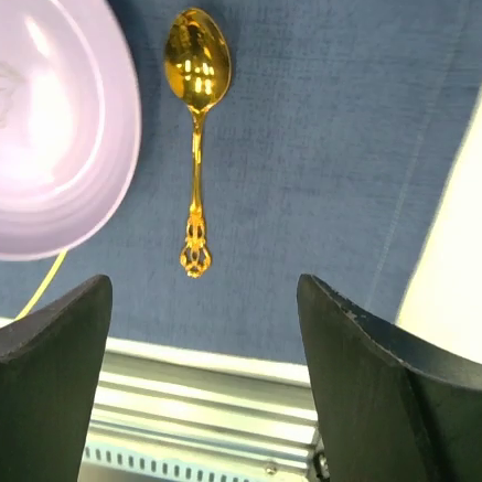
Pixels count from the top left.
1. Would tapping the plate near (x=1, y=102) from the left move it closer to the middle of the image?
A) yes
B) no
A) yes
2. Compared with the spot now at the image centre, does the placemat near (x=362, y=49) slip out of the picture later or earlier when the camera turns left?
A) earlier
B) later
A) earlier
